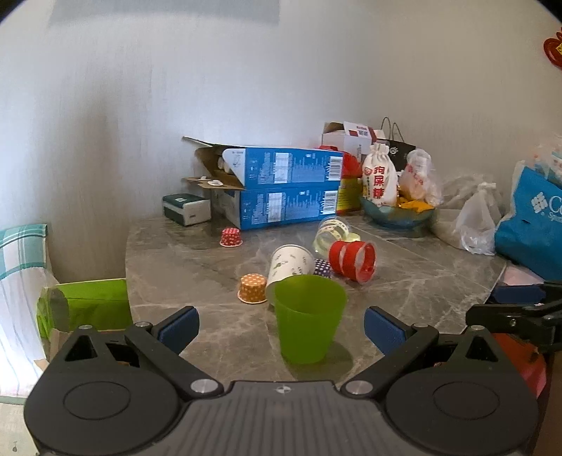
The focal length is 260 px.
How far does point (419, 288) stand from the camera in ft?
1.420

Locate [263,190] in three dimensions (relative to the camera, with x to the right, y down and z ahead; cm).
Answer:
(-4.4, -14.2, 64.1)

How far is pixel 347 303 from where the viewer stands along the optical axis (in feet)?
1.283

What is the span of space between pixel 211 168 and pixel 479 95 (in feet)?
3.599

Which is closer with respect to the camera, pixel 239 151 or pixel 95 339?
pixel 95 339

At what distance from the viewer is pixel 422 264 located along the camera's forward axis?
524 millimetres

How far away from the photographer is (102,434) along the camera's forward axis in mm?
34

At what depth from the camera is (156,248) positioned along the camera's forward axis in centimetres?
54.0

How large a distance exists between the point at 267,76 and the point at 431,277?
2.672 ft

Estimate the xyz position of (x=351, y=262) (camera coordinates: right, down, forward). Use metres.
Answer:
(0.116, 0.025, 0.417)

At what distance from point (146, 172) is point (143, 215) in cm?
13.7

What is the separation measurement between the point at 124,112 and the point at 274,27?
60.5 centimetres

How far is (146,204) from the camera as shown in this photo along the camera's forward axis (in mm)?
731

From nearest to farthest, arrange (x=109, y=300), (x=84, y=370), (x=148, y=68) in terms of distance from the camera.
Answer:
(x=84, y=370)
(x=109, y=300)
(x=148, y=68)

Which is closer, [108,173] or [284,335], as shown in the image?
[284,335]

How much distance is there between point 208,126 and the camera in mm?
748

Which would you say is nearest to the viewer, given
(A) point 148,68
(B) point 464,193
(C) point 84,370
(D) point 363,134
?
(C) point 84,370

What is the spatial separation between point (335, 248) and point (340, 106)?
826 mm

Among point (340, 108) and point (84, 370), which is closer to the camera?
point (84, 370)

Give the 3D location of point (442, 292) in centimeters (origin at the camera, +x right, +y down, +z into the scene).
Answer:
(30.3, 8.3, 41.9)

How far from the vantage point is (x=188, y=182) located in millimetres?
782

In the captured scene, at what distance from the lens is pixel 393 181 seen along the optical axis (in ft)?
2.287

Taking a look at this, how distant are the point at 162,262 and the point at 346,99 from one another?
994 mm
